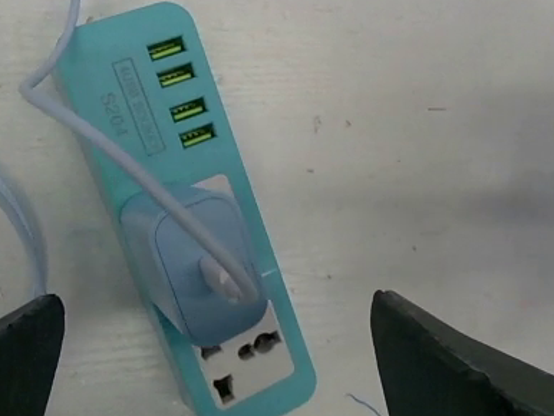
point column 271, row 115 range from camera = 236 mm.
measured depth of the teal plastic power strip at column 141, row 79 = 184 mm.
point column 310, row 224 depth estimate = 247 mm.
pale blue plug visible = True.
